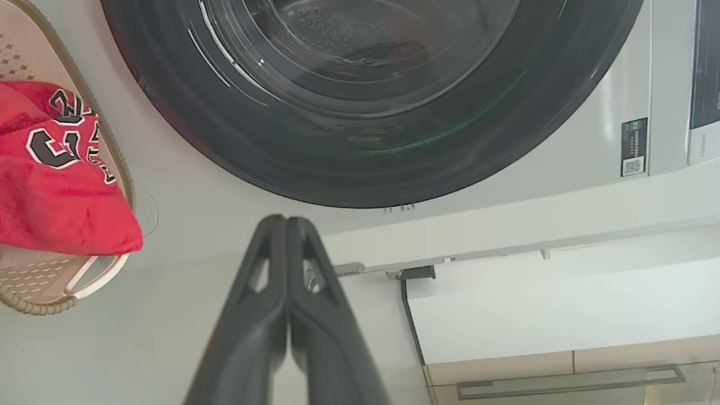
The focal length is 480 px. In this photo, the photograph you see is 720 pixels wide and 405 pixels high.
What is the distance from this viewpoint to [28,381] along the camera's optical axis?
0.477 m

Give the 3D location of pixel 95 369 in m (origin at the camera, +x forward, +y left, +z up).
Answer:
(0.581, 0.340, -0.219)

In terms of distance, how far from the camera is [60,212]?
392mm

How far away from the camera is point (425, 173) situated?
510 mm

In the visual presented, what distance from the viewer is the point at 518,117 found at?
0.480 metres

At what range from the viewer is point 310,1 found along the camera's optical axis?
477 mm

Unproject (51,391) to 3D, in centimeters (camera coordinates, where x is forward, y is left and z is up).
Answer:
(50.4, 35.0, -22.0)

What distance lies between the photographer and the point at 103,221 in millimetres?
433

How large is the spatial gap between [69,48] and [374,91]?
0.317 m

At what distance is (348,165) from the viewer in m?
0.507

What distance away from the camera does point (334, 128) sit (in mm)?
496

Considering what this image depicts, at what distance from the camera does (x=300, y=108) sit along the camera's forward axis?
0.486 meters

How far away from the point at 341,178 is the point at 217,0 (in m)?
0.218

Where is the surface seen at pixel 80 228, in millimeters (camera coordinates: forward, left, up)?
(414, 260, -26)
